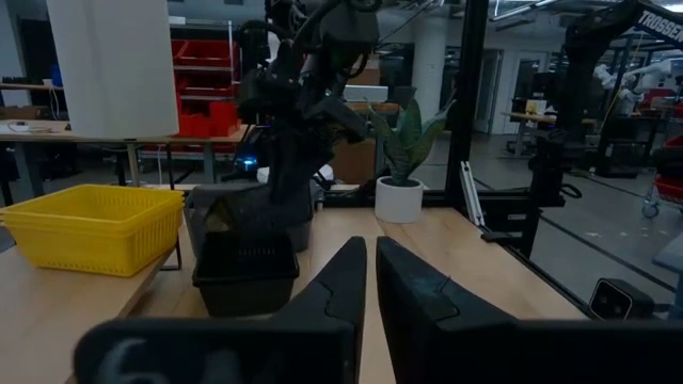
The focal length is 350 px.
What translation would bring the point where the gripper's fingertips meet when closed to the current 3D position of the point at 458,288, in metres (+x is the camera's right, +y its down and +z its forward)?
(0.013, 0.000, -0.038)

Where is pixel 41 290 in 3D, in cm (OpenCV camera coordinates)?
(-34.0, 10.7, 38.4)

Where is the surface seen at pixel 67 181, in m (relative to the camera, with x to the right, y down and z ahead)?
(-2.744, -0.135, 3.389)

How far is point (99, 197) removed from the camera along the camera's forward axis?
1.492 feet

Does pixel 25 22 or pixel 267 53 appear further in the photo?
pixel 25 22

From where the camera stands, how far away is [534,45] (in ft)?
14.504

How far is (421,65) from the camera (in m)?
4.361

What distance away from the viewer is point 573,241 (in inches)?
96.99

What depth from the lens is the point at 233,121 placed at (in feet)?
7.392

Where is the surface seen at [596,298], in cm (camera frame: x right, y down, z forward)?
(29.8, 12.2, 40.5)

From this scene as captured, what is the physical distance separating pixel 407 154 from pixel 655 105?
447.7cm

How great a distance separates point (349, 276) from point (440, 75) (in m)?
4.703

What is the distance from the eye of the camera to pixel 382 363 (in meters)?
0.327

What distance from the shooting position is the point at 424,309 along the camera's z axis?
0.065m

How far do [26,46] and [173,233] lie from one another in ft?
16.979

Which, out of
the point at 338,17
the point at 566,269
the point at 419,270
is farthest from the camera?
the point at 566,269

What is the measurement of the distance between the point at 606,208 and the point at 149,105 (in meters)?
3.788

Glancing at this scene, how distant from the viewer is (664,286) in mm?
1939

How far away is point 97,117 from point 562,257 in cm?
253.2

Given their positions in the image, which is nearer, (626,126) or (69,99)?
(69,99)

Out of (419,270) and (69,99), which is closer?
(419,270)

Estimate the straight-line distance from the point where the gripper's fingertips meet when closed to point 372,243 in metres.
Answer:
0.497

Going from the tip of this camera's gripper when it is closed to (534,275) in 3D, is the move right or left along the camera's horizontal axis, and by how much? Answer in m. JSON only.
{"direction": "right", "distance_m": 0.269}

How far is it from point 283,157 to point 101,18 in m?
0.362

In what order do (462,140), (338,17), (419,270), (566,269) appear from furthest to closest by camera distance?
(566,269) → (462,140) → (338,17) → (419,270)

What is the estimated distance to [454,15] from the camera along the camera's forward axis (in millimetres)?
4177

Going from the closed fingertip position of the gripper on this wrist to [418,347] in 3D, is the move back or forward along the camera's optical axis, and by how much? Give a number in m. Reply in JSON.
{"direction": "back", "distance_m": 0.041}
